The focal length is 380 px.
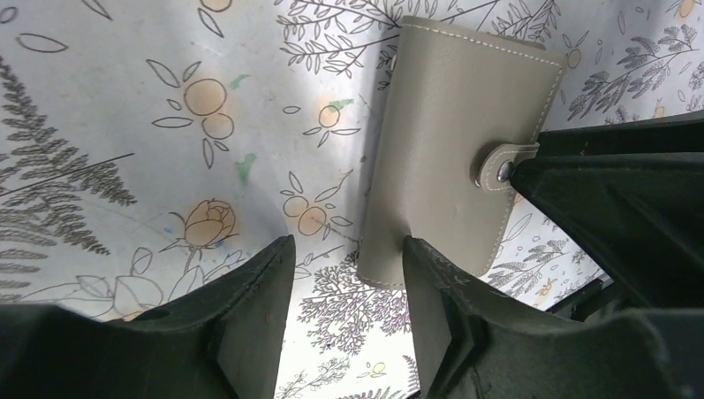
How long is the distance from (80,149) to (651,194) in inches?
7.27

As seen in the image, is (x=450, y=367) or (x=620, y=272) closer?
(x=450, y=367)

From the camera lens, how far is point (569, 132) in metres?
0.176

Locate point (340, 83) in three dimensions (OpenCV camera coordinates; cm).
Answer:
(-0.4, -4.2, 13.8)

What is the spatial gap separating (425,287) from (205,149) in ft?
0.272

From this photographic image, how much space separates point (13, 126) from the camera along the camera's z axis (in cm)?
10.3

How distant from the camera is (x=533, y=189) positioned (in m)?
0.150

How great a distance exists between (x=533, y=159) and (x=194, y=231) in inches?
5.23

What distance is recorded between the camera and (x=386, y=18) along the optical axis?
13.6cm

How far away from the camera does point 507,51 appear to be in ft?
0.461

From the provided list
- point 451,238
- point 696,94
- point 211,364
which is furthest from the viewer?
point 696,94

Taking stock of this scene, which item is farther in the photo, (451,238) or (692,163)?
(451,238)

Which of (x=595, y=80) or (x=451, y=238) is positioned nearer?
(x=451, y=238)

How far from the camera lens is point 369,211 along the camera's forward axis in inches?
6.04

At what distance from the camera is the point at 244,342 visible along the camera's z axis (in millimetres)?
79

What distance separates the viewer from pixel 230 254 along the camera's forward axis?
14.4 centimetres

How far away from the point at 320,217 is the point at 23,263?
0.315 ft

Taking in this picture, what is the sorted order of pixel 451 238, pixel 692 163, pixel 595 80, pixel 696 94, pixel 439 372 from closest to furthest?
1. pixel 439 372
2. pixel 692 163
3. pixel 451 238
4. pixel 595 80
5. pixel 696 94

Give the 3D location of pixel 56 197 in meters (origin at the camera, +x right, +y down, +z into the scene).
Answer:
(-0.088, -0.001, 0.113)

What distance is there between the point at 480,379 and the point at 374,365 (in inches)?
6.12

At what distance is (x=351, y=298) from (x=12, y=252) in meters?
0.124

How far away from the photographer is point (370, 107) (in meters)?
0.147

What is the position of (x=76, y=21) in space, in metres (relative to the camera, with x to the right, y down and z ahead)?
(-0.073, -0.047, 0.100)
